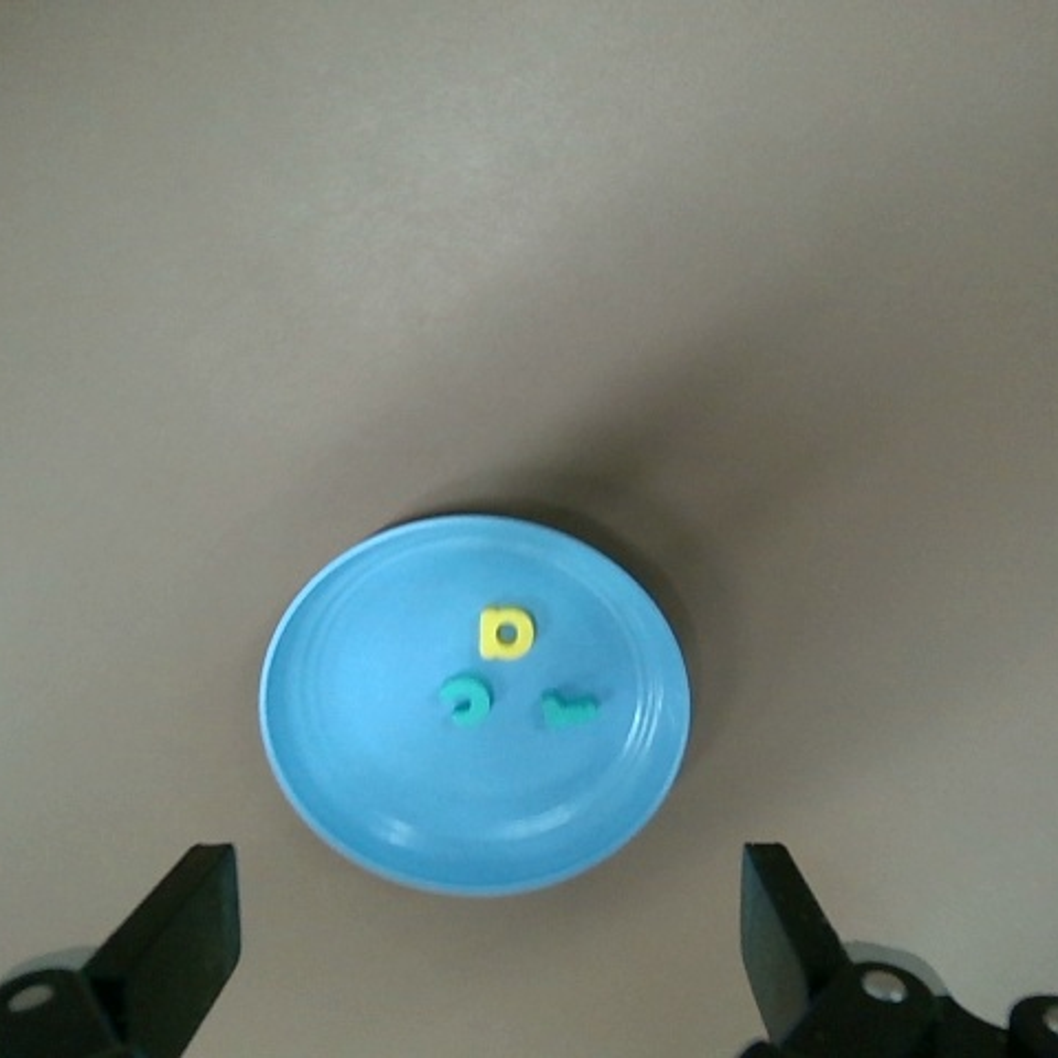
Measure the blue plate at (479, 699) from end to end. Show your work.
Physical size ~ 19.7 cm
Opposite edges: (261, 705), (688, 705)
Apparent size = 688 - 261 = 427 px
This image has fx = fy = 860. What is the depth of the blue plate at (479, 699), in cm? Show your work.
Depth = focal length * physical size / apparent size = 860 * 19.7 / 427 = 39.7 cm
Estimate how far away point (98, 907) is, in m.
0.449
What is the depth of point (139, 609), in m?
0.397
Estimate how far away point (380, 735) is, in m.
0.414
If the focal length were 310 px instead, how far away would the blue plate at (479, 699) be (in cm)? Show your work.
Depth = focal length * physical size / apparent size = 310 * 19.7 / 427 = 14.3 cm
